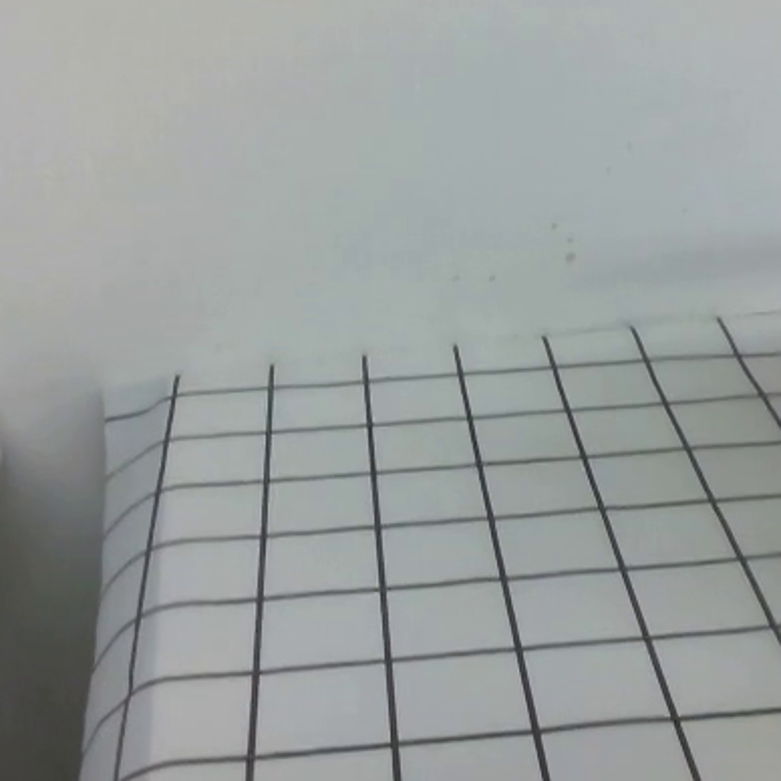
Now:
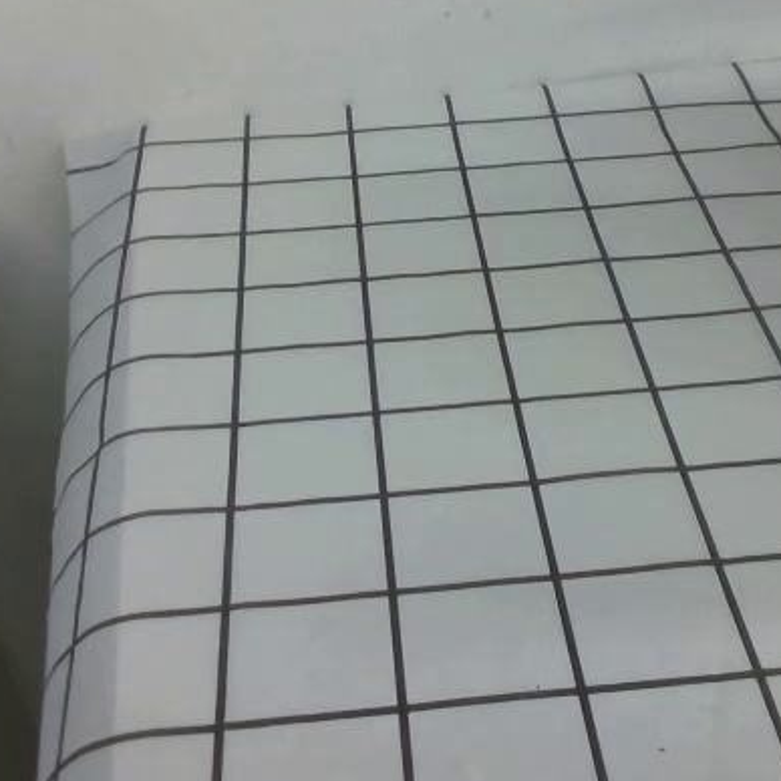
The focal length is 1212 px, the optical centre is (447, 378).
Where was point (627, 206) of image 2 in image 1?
[621, 456]
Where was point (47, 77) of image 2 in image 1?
[92, 334]
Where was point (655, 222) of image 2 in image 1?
[647, 472]
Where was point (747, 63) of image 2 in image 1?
[730, 318]
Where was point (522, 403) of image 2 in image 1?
[526, 652]
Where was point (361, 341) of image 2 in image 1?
[376, 588]
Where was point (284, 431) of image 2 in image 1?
[304, 680]
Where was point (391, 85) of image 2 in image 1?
[404, 338]
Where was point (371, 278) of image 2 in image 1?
[385, 526]
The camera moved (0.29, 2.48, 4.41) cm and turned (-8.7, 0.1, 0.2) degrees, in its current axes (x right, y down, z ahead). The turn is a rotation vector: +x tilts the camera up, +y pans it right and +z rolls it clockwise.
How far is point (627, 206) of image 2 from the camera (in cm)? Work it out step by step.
Match in image 1: (621, 456)
Lens distortion: small
Without the rotation = (621, 456) rotated by (8.7, -0.1, -0.2) degrees = (619, 271)
Disparity in y = 271 - 206 = 65 px
Pixels from centre = 271 - 378 = -107 px
Depth = (focal length × move down - pixels from centre × move ahead) / disparity = (1212 × 2.48 - (-107) × 4.41) / 65 = (3005.76 - (-471.87)) / 65 = 3477.63 / 65 = 53.5 cm
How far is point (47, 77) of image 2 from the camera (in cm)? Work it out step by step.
Match in image 1: (92, 334)
Lens distortion: small
Without the rotation = (92, 334) rotated by (8.7, -0.1, -0.2) degrees = (83, 148)
Disparity in y = 148 - 77 = 71 px
Pixels from centre = 148 - 378 = -230 px
Depth = (focal length × move down - pixels from centre × move ahead) / disparity = (1212 × 2.48 - (-230) × 4.41) / 71 = (3005.76 - (-1014.3)) / 71 = 4020.06 / 71 = 56.6 cm
